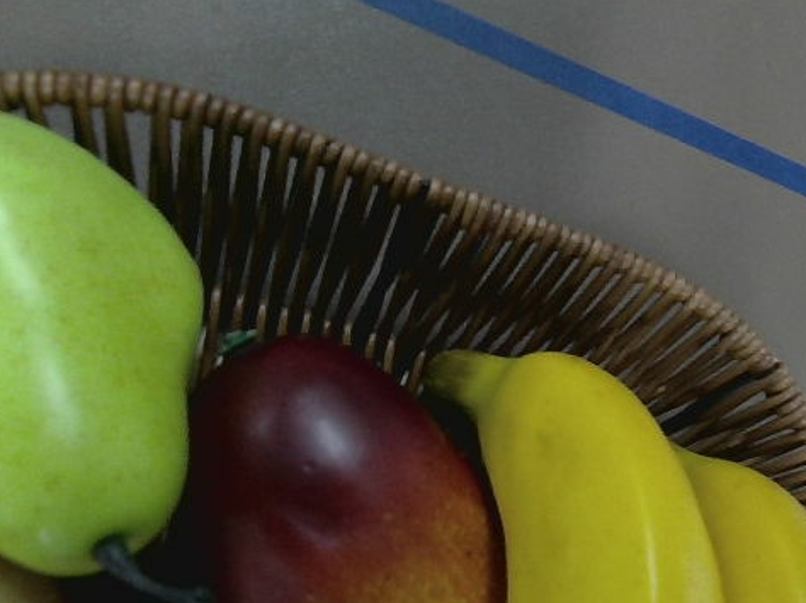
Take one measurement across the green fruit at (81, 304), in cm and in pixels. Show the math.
Real size ≈ 7.9 cm
Edges: (81, 148), (81, 573)
Apparent size = 573 − 148 = 425 px
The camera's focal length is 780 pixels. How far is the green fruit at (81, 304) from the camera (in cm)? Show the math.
Distance from the camera = focal length × real size ÷ apparent size = 780 × 7.9 ÷ 425 = 14.5 cm
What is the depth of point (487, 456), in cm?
16.7
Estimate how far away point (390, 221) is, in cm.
19.3
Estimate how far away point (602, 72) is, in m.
0.247
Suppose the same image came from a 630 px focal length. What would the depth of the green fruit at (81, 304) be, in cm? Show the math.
Distance from the camera = focal length × real size ÷ apparent size = 630 × 7.9 ÷ 425 = 11.7 cm
